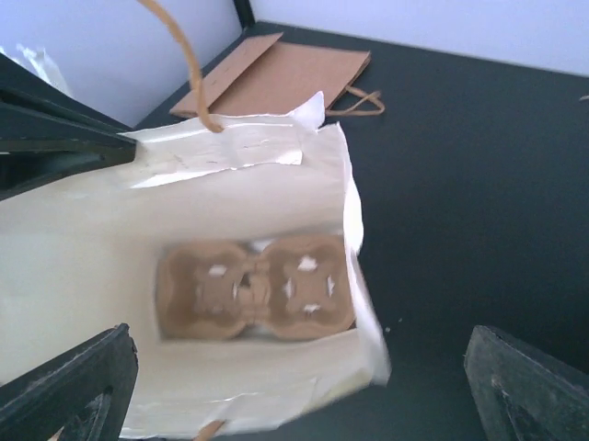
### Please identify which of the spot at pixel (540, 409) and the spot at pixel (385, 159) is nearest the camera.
the spot at pixel (540, 409)

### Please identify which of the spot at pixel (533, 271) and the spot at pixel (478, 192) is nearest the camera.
the spot at pixel (533, 271)

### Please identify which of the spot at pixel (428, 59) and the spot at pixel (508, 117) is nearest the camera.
the spot at pixel (508, 117)

